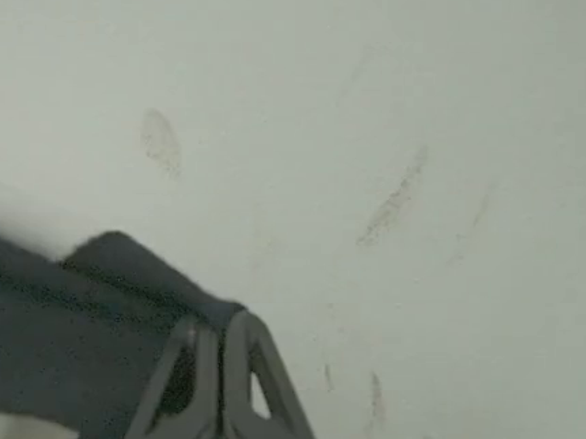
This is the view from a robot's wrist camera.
How far does the camera sit from the surface at [377, 276]?
17.5 cm
What is the depth value of the surface at [513, 246]?
16.8 cm
Does the gap between the lens and the surface at [94, 159] exceed 40 cm? Write 1 for yes and 0 for no.
0
Distance from the surface at [340, 423] to the surface at [554, 71]?
10.5 cm
Find the distance between the surface at [340, 423] and the camera.
18.7 cm
